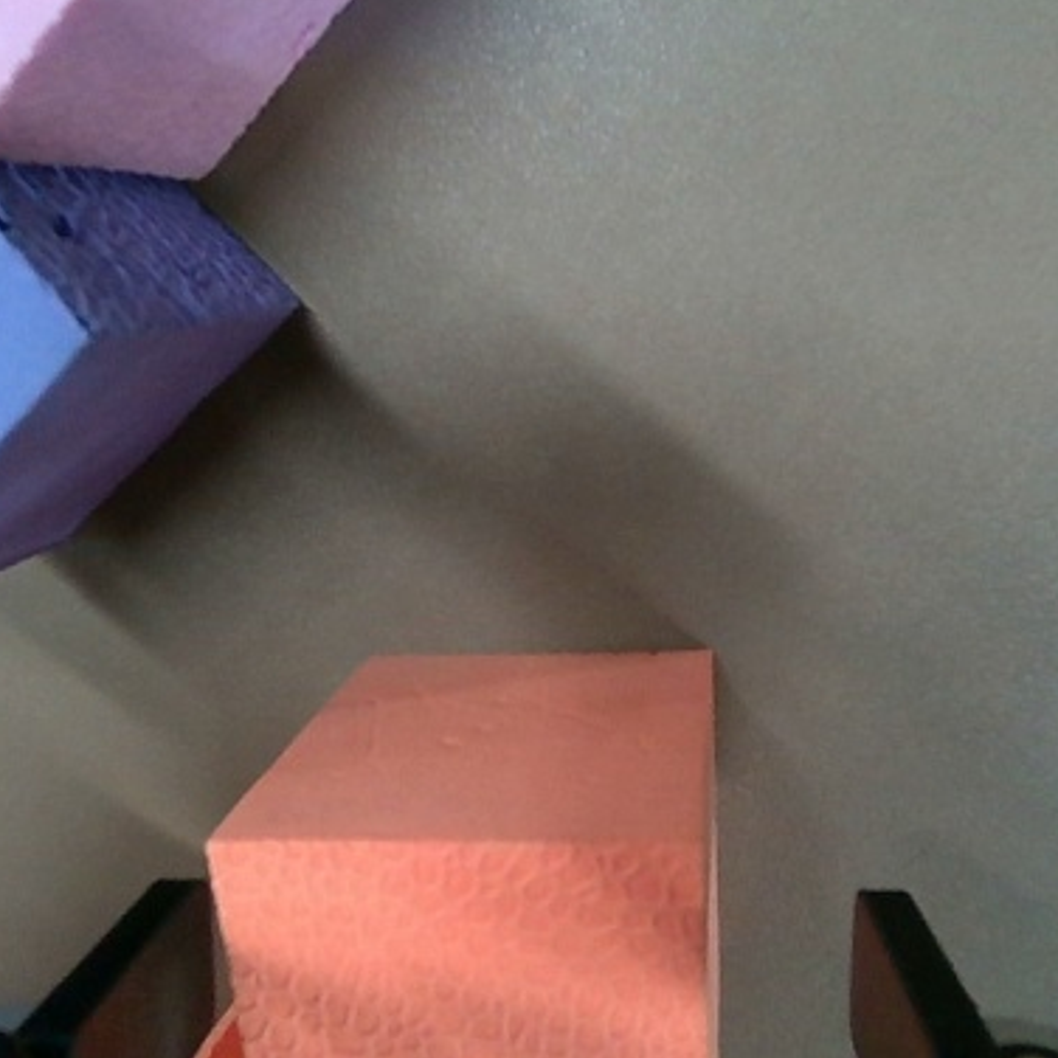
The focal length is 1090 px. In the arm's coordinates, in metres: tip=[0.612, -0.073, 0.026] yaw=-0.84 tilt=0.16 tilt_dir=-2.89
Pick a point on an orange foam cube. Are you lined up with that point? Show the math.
Orange foam cube: pixel (485, 944)
Going straight down, the gripper lands at: (534, 944)
Error right in the picture ~ 0.000 m
Error up in the picture ~ 0.021 m
Picture right, in the arm's axes = (cos(yaw), sin(yaw)) = (cos(-0.84), sin(-0.84)) = (0.667, -0.745)
Picture up, in the arm's axes = (-sin(yaw), cos(yaw)) = (0.745, 0.667)
Move = error right * picture right + error up * picture up = 0.000 * (0.667, -0.745) + 0.021 * (0.745, 0.667) = (0.016, 0.014) m
New position = tip + move = (0.612, -0.073) + (0.016, 0.014) = (0.628, -0.059) m
Length of the move = sqrt(0.016**2 + 0.014**2) = 0.021 m
Lined up (within 0.02 m)? 0.021 >= 0.02, so no
